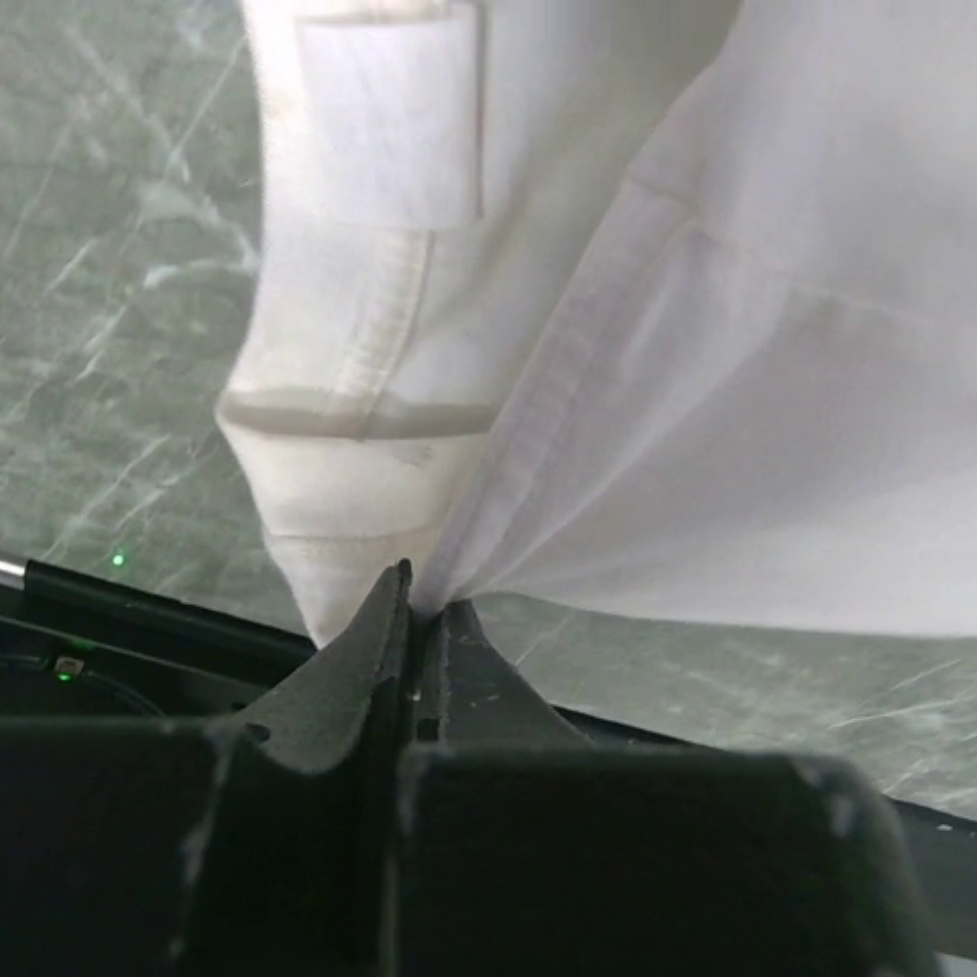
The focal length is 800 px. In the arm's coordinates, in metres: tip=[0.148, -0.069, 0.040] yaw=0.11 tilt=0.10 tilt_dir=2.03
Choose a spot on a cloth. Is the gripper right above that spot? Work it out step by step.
Cloth: at (811, 391)
Going straight down, the gripper lands at: (442, 452)
Gap right in the picture: about 0.074 m
Gap up in the picture: about 0.020 m
Picture right, in the arm's axes = (cos(yaw), sin(yaw)) = (cos(0.11), sin(0.11)) = (0.994, 0.110)
Picture up, in the arm's axes = (-sin(yaw), cos(yaw)) = (-0.110, 0.994)
Move = gap right * picture right + gap up * picture up = 0.074 * (0.994, 0.110) + 0.020 * (-0.110, 0.994) = (0.071, 0.028) m
Target = tip + move = (0.148, -0.069) + (0.071, 0.028) = (0.219, -0.041) m
Distance to move = sqrt(0.071^2 + 0.028^2) = 0.076 m
Lined up (within 0.02 m)? 0.076 >= 0.02, so no
